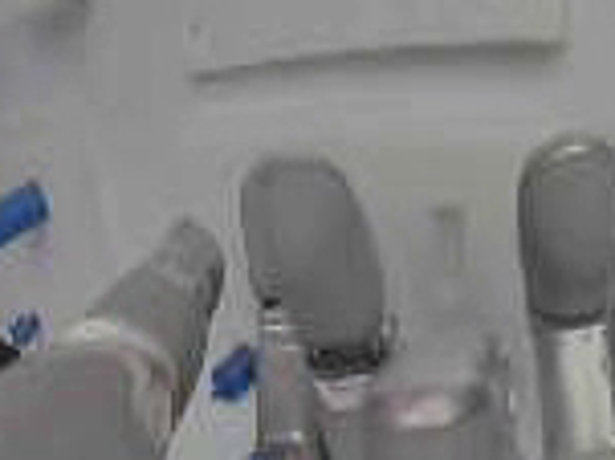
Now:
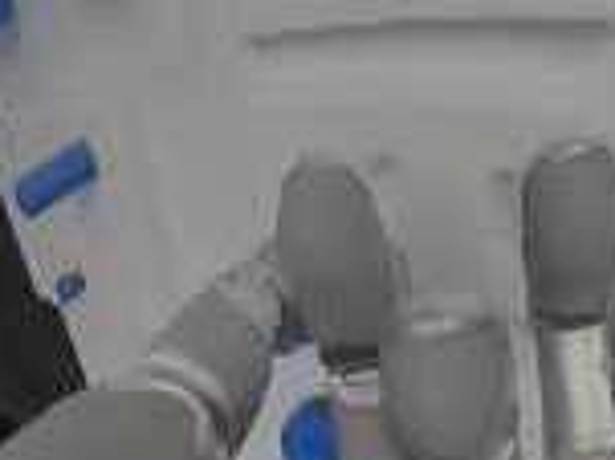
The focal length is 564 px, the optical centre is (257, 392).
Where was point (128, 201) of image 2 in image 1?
[78, 242]
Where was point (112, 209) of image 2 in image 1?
[62, 251]
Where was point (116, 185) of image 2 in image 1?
[66, 226]
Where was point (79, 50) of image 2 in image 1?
[32, 90]
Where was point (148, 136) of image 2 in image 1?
[97, 177]
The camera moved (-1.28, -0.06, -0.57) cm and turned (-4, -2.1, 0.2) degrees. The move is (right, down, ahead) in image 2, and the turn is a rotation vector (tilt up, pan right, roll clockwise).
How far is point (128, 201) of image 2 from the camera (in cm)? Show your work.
In image 1: (78, 242)
Lens distortion: too large to triangulate
Estimated depth ≈ 23.9 cm
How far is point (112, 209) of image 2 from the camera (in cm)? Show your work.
In image 1: (62, 251)
Lens distortion: too large to triangulate
Estimated depth ≈ 25.2 cm
